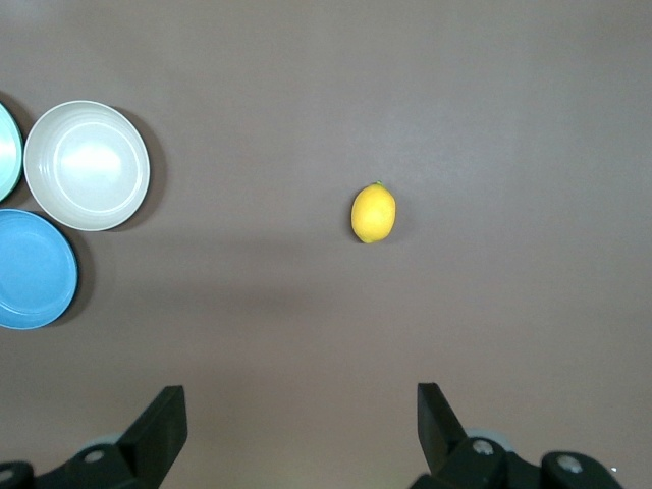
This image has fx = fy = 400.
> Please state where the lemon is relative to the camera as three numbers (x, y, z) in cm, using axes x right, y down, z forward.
(6.6, -6.0, 56.4)
